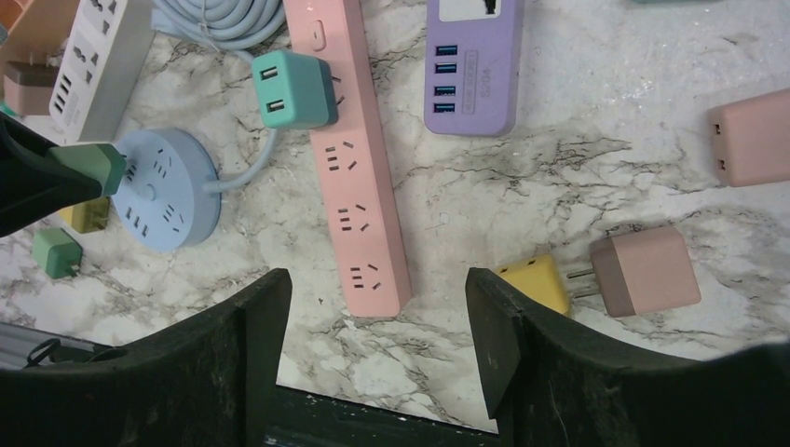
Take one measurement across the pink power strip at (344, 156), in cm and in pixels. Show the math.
True size ≈ 4.7 cm
Opposite edges: (317, 162), (385, 148)
Apparent size = √((385 - 317)² + (162 - 148)²) = 69 px
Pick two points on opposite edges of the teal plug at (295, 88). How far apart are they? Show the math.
True size ≈ 4.8 cm
Opposite edges: (257, 96), (332, 82)
Apparent size = √((332 - 257)² + (96 - 82)²) = 76 px
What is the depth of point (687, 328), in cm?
23.4
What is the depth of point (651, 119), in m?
0.219
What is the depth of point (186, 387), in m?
0.073
